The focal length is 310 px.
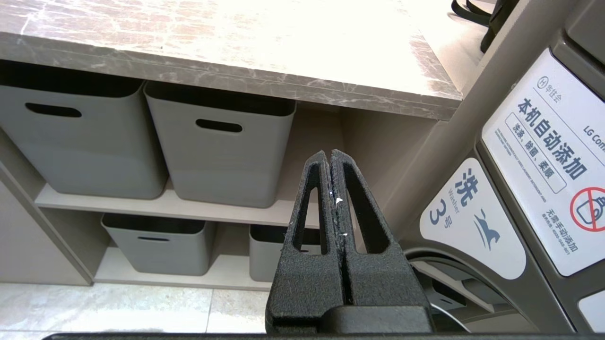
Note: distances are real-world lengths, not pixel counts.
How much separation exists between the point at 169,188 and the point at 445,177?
607mm

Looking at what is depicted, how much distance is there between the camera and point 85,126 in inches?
20.30

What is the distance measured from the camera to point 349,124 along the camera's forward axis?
90.7 centimetres

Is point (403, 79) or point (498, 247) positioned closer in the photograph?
point (498, 247)

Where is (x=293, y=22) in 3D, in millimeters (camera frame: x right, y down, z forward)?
(-14, -237, 486)

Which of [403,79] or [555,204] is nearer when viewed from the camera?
[555,204]

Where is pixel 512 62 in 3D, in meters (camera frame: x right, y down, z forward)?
(0.246, -0.127, 0.353)

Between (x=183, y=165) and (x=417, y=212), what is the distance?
0.454 meters

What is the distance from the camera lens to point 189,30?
404 millimetres

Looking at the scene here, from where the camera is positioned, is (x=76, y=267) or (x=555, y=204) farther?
(x=76, y=267)

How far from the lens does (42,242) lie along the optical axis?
0.746 metres

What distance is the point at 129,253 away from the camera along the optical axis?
88.0 cm

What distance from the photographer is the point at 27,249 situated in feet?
2.539

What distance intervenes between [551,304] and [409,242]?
25.9 centimetres

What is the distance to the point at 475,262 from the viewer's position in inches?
13.34

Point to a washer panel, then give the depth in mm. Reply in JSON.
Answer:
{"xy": [544, 165], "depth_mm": 268}

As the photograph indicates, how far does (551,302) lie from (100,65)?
0.519m

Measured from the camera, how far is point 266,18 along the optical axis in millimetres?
478
